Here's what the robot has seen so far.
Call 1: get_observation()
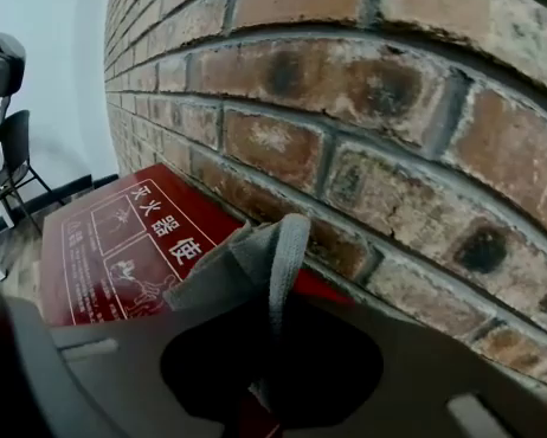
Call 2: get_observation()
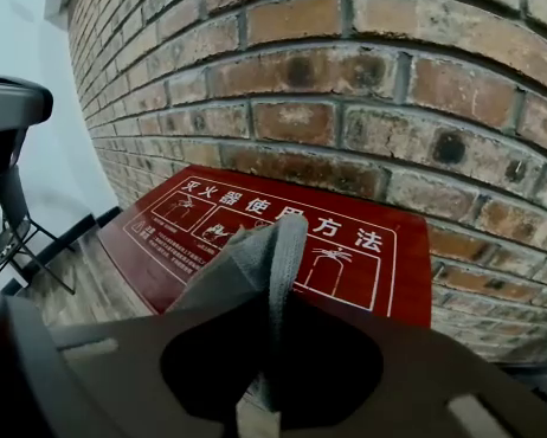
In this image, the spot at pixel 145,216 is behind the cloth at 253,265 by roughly 0.09 m.
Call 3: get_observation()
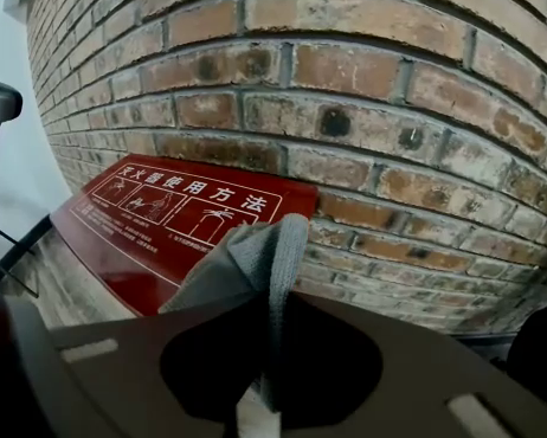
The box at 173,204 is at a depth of 0.18 m.
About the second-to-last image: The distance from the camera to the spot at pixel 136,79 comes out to 0.28 m.
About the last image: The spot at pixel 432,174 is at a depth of 0.17 m.
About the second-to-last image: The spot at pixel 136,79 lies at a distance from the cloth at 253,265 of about 0.48 m.
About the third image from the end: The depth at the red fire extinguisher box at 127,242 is 0.14 m.
